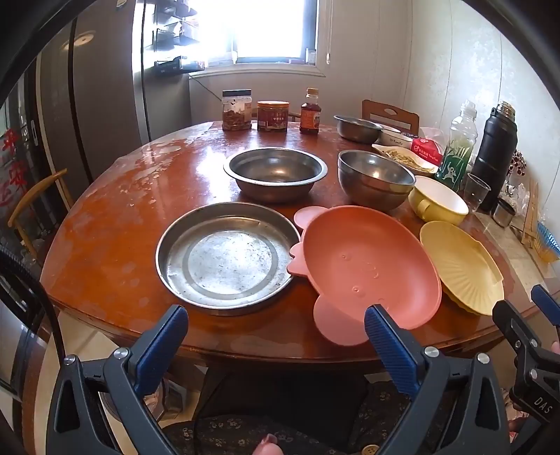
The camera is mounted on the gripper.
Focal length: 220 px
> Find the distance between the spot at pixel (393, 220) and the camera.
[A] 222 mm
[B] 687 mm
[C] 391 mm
A
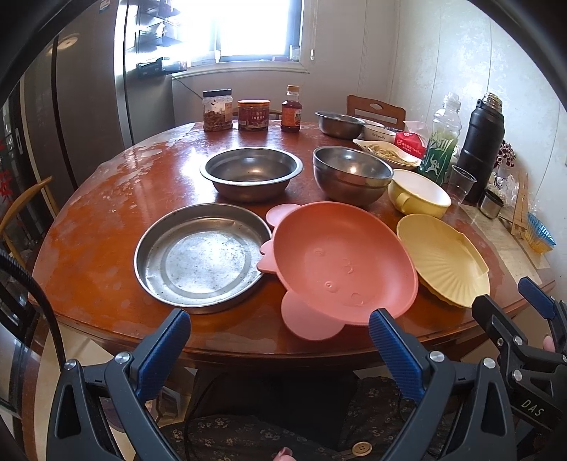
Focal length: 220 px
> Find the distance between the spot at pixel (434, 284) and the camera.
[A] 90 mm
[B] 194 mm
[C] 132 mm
B
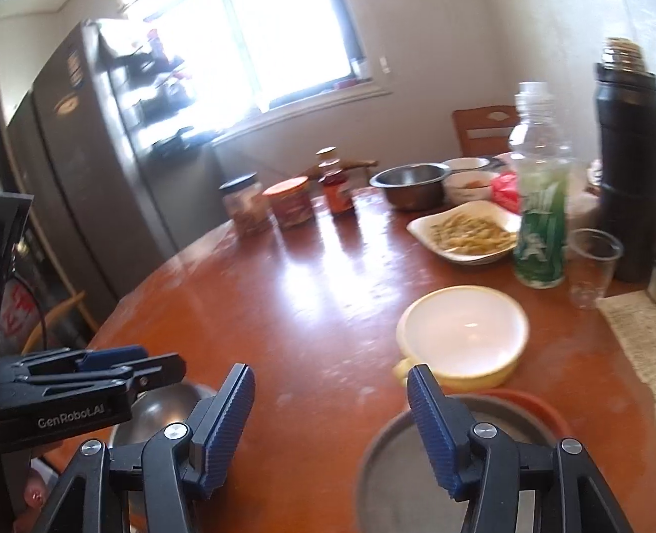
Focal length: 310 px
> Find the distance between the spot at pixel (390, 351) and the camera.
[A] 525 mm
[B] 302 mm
B
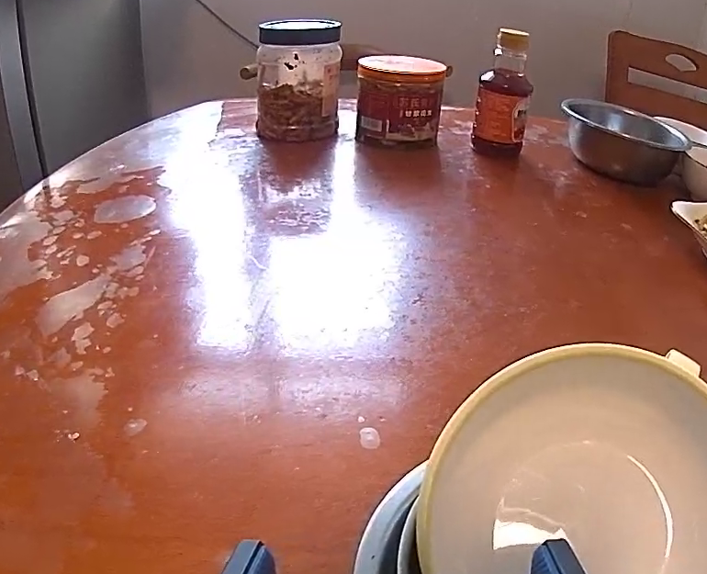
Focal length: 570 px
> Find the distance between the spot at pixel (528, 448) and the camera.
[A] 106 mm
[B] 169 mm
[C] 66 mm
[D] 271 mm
B
